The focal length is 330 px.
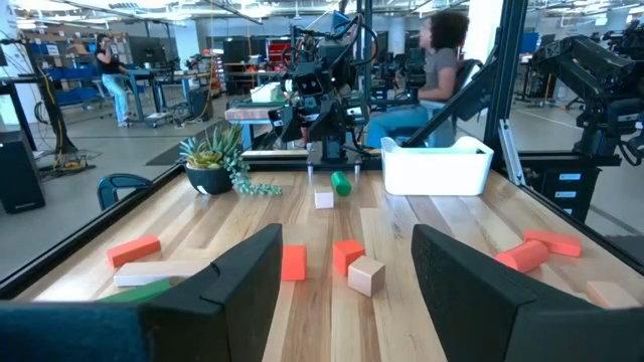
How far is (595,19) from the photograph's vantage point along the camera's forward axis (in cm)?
340.5

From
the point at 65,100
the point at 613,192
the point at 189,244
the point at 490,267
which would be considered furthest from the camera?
the point at 65,100

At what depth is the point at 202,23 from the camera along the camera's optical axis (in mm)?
4156

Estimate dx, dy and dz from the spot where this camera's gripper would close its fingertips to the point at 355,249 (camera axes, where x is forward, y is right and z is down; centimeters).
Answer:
(28.5, 2.8, 6.1)

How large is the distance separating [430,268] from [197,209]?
0.553 m

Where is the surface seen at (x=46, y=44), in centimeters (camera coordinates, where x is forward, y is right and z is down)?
(380.7, -327.3, -164.4)

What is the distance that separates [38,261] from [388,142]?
0.597m

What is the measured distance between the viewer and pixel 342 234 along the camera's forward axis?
48.9 cm

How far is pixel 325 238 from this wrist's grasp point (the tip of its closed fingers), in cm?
37.7

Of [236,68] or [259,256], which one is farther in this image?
[236,68]

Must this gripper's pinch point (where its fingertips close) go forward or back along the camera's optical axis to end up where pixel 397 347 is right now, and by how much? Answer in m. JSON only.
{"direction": "forward", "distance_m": 0.187}

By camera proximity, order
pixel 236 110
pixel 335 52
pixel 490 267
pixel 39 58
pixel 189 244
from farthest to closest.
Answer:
pixel 39 58 > pixel 236 110 > pixel 335 52 > pixel 189 244 > pixel 490 267

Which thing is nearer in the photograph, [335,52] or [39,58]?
[335,52]

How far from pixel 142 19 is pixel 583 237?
16.259 feet

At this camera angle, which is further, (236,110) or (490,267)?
(236,110)

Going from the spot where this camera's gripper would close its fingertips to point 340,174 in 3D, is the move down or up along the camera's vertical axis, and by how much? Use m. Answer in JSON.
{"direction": "up", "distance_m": 0.038}

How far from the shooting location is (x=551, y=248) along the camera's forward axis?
1.403ft

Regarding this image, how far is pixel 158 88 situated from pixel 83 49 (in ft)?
3.051

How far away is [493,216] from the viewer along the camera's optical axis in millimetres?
525

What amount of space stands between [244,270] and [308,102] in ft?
1.720

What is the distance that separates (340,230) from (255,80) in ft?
13.884

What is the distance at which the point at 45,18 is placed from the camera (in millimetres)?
3803

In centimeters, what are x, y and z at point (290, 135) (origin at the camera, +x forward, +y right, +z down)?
(55.0, -5.7, -8.2)

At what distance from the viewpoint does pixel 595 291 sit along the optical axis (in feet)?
1.114

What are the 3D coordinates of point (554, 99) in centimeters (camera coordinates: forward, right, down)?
(425.7, 304.6, -112.2)

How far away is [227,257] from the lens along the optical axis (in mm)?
78

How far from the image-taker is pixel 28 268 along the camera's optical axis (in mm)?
398
